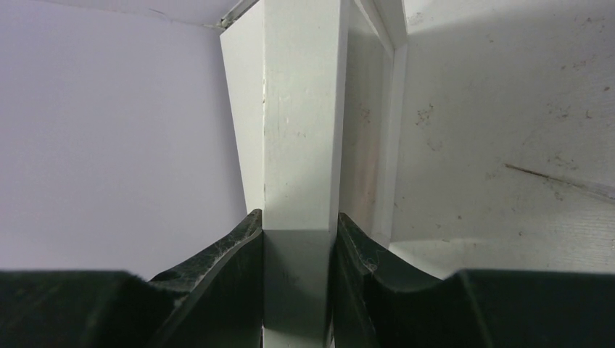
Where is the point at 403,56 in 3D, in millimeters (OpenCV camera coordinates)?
(150, -178, 477)

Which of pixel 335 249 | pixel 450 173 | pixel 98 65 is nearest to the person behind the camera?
pixel 335 249

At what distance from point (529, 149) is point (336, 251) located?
376 mm

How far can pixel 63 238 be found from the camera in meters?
0.673

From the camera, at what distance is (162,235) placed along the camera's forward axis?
80.8cm

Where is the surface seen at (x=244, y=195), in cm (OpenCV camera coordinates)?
(-17.9, 6.5, 93.7)

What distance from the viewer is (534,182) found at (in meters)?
0.381

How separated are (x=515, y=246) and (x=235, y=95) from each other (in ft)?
2.443

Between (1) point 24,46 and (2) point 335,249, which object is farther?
(1) point 24,46

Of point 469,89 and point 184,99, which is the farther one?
point 184,99

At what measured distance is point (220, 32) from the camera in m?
0.915

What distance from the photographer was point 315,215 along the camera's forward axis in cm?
10.5

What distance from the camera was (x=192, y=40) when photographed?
886 millimetres

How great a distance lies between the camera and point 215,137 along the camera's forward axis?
0.919 metres

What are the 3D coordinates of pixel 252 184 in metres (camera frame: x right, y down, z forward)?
(-0.150, 0.031, 0.892)

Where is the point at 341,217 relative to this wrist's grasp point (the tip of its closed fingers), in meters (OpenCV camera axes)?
(0.017, -0.001, -0.029)

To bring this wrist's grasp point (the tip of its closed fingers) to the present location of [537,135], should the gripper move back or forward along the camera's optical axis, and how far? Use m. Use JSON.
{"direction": "forward", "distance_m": 0.224}

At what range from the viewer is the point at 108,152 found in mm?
737

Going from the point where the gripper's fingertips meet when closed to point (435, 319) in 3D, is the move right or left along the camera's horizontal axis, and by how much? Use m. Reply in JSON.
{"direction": "right", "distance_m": 0.020}

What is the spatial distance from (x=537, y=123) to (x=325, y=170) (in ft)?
1.269

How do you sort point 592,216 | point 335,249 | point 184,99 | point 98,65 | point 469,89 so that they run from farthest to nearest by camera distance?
point 184,99
point 98,65
point 469,89
point 592,216
point 335,249

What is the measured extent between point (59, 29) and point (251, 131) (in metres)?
0.477

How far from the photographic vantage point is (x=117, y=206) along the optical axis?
0.743 meters

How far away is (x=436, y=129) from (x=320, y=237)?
1.364 feet

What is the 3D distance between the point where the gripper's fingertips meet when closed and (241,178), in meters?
0.838

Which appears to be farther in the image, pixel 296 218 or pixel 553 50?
pixel 553 50

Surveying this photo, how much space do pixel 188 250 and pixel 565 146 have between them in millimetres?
822
